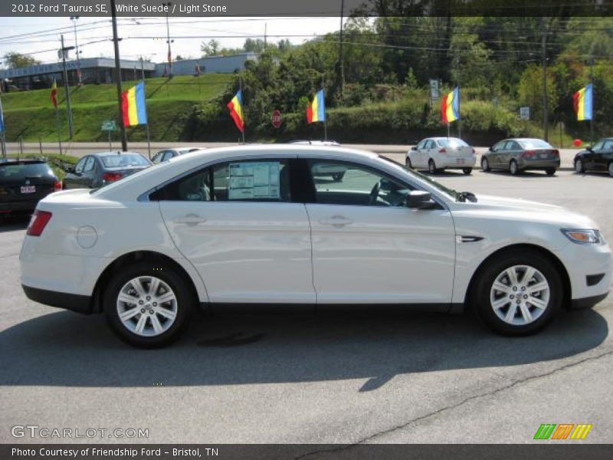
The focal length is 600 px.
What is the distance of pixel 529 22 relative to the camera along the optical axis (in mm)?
79062

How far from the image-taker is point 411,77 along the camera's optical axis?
63938mm

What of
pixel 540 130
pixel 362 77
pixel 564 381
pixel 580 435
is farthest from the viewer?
pixel 362 77

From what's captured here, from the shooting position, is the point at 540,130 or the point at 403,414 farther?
the point at 540,130

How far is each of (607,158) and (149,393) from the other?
2145 centimetres

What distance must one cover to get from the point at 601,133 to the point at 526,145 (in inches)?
1643

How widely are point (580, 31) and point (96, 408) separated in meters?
89.1

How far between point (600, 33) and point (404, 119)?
1713 inches

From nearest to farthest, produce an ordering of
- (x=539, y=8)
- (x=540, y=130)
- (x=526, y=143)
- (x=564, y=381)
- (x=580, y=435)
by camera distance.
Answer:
(x=580, y=435)
(x=564, y=381)
(x=526, y=143)
(x=540, y=130)
(x=539, y=8)

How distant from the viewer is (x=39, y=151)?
5125 centimetres

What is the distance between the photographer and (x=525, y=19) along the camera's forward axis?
79.0m

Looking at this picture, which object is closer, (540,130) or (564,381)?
(564,381)

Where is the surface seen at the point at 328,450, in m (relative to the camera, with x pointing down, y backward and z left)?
(1.24, -3.38, -0.12)

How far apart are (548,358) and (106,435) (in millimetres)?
3246

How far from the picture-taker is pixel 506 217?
4977 millimetres

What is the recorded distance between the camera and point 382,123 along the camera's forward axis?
53781mm

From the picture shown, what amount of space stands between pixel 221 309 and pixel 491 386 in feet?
7.17

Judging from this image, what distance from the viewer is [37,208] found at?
523cm

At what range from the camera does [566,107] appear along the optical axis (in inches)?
2446

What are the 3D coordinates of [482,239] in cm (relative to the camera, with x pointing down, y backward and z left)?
(8, -491, -144)

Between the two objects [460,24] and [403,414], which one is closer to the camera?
[403,414]

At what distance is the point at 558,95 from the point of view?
62.9 metres

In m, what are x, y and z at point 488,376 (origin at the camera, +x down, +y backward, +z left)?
(1.06, -4.34, -1.32)
